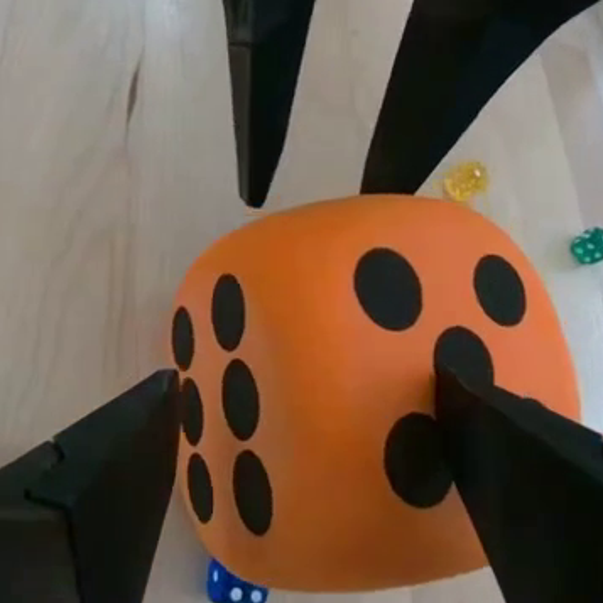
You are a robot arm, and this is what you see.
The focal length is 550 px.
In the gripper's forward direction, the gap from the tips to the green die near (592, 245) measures 160 millimetres.
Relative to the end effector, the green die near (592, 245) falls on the right.
